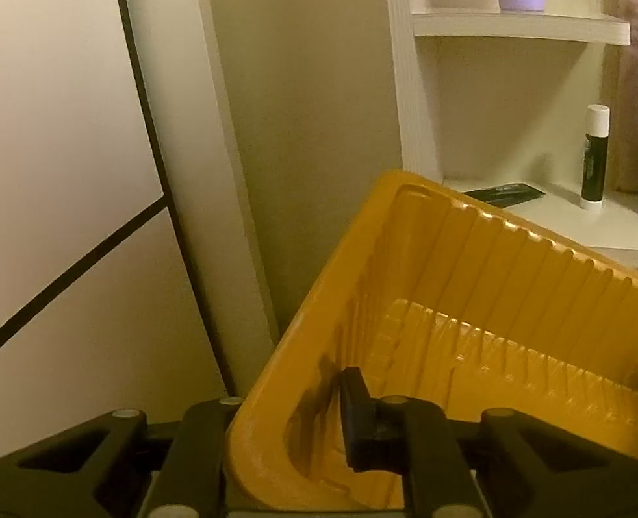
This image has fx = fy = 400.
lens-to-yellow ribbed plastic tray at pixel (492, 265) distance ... 22.5 cm.
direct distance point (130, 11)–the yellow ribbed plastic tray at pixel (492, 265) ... 35.7 cm.
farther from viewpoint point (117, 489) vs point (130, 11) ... Point (130, 11).
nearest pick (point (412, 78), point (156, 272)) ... Point (412, 78).
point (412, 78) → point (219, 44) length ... 20.6 cm.
